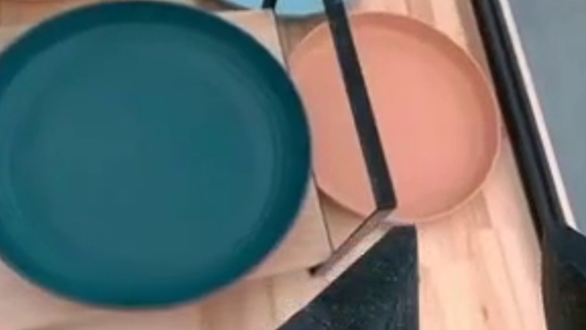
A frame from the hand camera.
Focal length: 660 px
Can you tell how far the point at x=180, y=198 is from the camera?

41.9 cm.

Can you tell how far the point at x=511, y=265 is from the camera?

52.6 cm.

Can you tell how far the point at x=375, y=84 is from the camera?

56.2 cm.

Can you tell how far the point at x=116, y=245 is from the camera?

40.4 cm.

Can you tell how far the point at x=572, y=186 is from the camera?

153.4 cm.

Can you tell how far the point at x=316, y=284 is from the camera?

49.5 cm.

